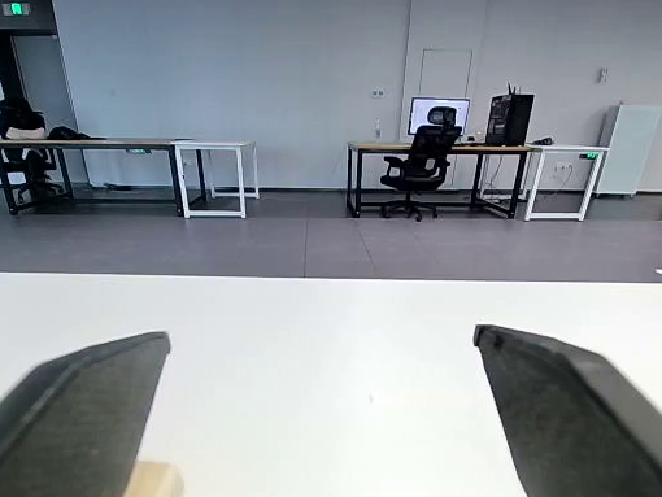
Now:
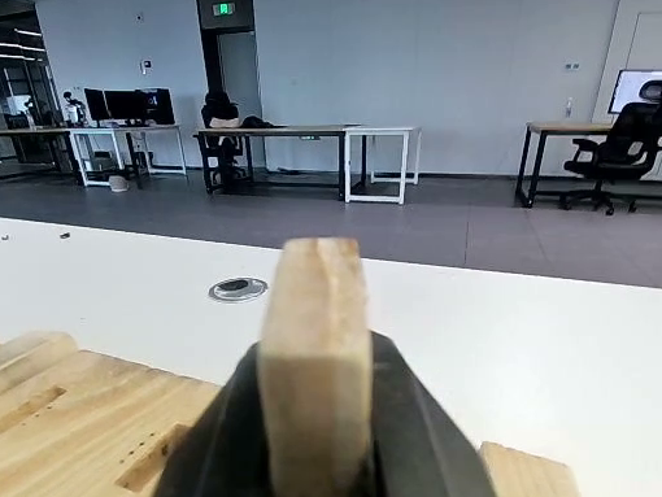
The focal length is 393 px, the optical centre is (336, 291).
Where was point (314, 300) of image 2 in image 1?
out of view
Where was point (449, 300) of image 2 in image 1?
[187, 311]
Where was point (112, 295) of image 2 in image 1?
out of view
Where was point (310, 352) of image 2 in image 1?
out of view
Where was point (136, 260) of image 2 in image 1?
out of view
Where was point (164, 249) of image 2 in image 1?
out of view
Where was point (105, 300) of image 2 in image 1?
out of view
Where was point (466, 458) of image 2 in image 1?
on the gripper
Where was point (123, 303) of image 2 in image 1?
out of view
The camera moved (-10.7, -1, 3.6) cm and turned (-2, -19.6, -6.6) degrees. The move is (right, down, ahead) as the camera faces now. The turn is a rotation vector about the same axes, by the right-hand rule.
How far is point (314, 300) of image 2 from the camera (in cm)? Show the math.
In image 1: out of view, so can't triangulate
Estimated depth ≈ 6.8 cm
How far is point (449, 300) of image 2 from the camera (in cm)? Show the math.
In image 1: (187, 311)
Lens distortion: small
Corrected for the turn = (187, 311) rotated by (2, 19.6, 6.6) degrees = (327, 288)
Parallax in x = 327 − 449 = -122 px
Pixels from centre = 327 − 336 = -9 px
Depth = (focal length × move right − pixels from centre × move ahead) / parallax = (393 × (-10.7) − (-9) × 3.6) / (-122) = (-4205.1 − (-32.4)) / (-122) = -4172.7 / (-122) = 34.2 cm
